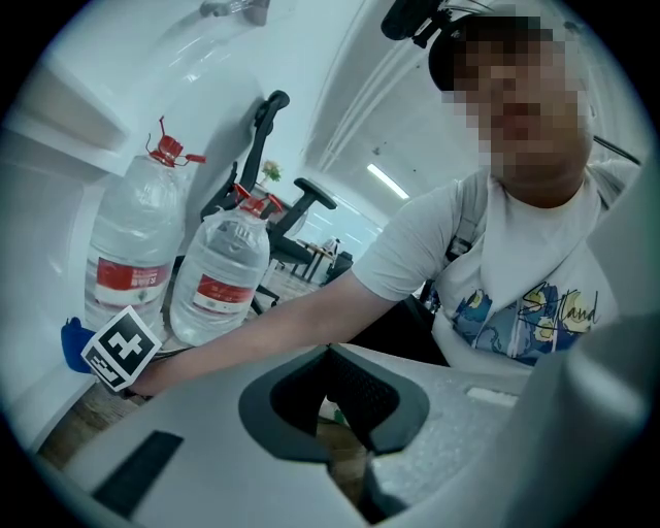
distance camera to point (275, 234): 66.9 centimeters
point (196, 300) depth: 36.1 centimeters
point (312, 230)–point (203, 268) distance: 404.5 centimeters
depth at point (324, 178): 437.1 centimeters
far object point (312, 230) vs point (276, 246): Point (312, 230)
